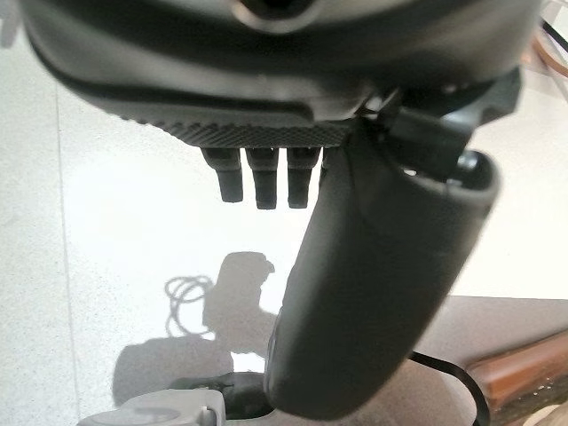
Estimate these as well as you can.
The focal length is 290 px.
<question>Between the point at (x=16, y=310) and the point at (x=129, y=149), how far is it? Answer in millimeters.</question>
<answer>333 mm.</answer>
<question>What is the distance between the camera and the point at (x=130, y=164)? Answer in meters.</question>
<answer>0.584 m.</answer>
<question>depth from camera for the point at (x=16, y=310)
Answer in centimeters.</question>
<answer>45.6 cm.</answer>
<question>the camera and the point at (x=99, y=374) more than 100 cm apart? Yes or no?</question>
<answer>No.</answer>
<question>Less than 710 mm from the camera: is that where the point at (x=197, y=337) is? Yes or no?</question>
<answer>Yes.</answer>
